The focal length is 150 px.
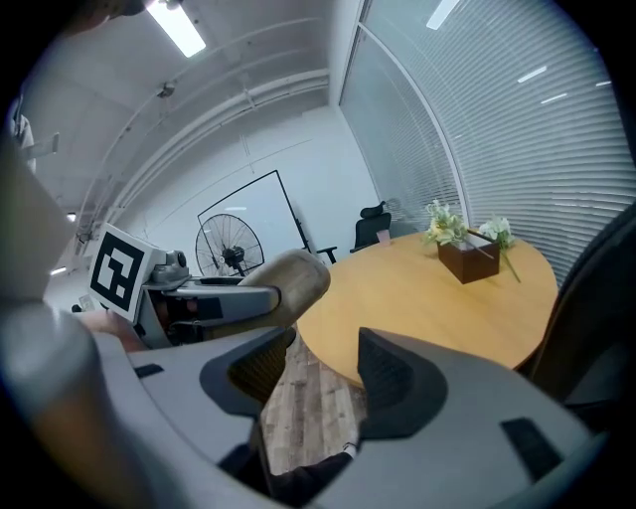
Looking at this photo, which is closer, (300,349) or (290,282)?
(290,282)

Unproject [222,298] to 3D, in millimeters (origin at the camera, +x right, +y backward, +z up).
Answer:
(-88, -115, -38)

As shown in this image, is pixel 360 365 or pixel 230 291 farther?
pixel 230 291

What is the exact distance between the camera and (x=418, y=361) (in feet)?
0.157

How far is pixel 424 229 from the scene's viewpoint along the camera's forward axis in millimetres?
1072

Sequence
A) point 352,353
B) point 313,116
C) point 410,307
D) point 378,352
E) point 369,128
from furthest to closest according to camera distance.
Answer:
point 313,116 → point 369,128 → point 410,307 → point 352,353 → point 378,352

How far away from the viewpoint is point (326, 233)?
184.6 centimetres

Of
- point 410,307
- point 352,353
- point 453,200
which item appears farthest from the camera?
point 453,200

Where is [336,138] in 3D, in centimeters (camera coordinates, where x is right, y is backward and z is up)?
(17.7, -161.0, 147.5)

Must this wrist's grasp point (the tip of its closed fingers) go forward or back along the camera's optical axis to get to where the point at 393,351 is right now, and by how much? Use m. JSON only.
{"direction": "back", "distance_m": 0.047}

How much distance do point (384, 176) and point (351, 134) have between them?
758mm

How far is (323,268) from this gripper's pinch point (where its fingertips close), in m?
0.085

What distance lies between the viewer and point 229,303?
11.8 cm

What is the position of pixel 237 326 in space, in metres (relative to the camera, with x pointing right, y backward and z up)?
(-0.085, -0.130, -0.070)

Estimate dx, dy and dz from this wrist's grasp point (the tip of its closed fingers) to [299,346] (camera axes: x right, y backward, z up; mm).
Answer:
(-214, -1216, -829)

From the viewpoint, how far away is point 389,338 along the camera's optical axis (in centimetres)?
7.2

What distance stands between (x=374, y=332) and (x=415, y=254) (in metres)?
0.673

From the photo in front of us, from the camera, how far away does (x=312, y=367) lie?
1038 millimetres

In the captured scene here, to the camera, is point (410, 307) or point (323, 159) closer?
point (410, 307)

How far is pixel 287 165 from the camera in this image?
1717mm

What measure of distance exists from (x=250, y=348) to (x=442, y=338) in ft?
1.091

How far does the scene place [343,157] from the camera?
1647 mm

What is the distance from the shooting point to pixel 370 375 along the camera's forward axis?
0.242 feet

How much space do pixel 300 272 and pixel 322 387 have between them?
1110 millimetres

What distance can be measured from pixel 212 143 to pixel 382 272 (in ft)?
9.048

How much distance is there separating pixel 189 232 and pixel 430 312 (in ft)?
9.276

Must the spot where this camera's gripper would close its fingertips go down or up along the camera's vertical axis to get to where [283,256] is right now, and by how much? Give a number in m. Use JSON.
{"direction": "up", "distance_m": 0.051}
